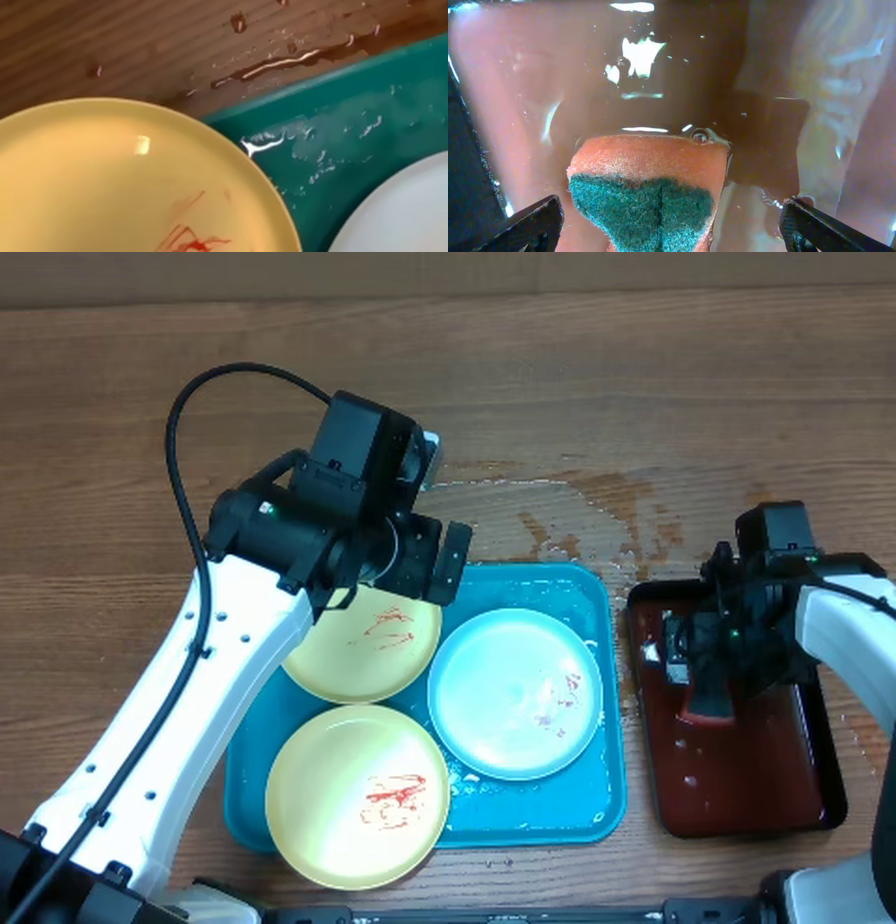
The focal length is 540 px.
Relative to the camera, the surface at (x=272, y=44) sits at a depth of 11.2 inches.
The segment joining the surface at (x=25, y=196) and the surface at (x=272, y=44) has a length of 5.6 inches.
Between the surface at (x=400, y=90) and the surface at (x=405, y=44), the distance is 1.0 inches.
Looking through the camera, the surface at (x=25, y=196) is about 10.3 inches away.
